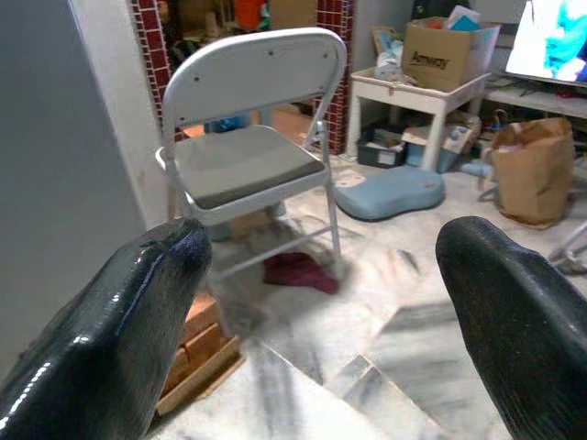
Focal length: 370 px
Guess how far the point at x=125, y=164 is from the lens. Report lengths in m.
0.682m

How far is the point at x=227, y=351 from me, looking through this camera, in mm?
928mm

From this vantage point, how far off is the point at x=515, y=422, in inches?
2.8in

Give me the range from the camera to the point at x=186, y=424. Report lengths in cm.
82.7cm

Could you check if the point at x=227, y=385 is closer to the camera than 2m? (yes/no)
yes

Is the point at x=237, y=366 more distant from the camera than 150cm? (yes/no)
no

